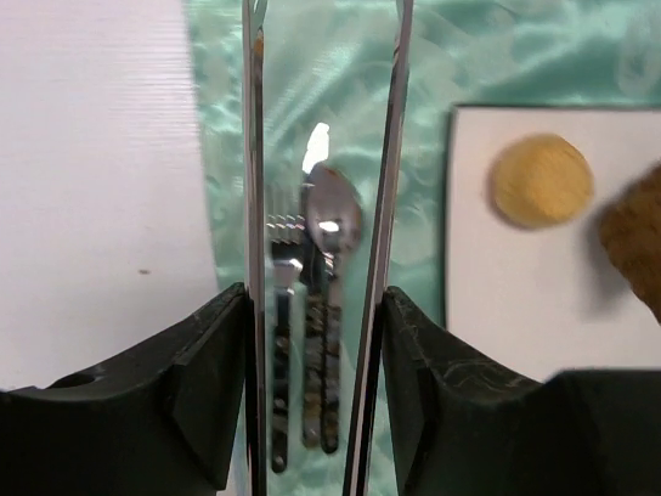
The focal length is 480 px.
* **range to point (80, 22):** 12in
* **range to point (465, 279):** 14in
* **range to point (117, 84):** 12in
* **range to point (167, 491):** 3in
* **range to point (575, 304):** 14in
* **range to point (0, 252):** 12in
